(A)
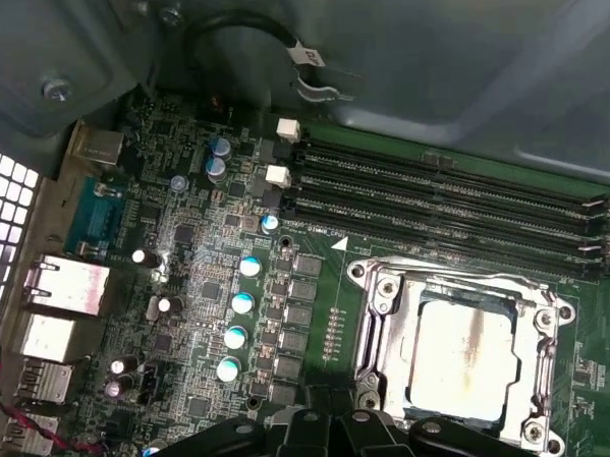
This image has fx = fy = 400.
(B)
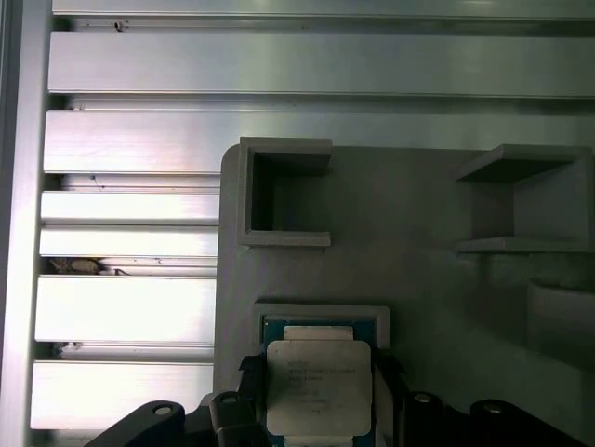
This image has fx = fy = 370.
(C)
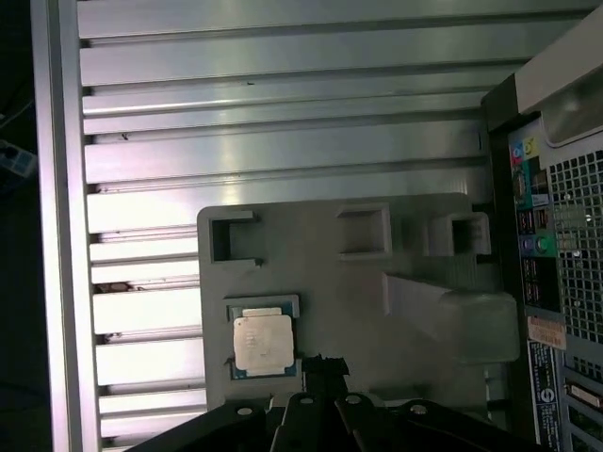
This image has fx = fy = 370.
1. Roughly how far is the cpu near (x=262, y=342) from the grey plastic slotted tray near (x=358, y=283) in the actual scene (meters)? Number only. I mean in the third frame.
0.085
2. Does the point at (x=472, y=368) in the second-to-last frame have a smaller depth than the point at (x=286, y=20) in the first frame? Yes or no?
No.
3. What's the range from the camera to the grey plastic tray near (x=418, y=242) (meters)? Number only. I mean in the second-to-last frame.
0.166
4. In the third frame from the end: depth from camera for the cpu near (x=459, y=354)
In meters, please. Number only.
0.163
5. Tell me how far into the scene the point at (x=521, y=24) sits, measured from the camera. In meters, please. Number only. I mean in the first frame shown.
0.113
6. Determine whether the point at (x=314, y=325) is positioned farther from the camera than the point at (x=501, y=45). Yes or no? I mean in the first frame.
Yes.
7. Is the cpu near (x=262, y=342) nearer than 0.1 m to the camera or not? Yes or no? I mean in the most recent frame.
No.
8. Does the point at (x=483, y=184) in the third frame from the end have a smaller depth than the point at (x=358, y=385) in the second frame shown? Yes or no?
No.
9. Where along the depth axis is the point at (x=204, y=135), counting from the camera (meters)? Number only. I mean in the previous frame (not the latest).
0.176
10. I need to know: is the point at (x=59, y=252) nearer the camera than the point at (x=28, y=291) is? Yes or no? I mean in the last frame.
Yes.
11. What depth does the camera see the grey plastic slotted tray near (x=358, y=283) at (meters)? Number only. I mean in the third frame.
0.290
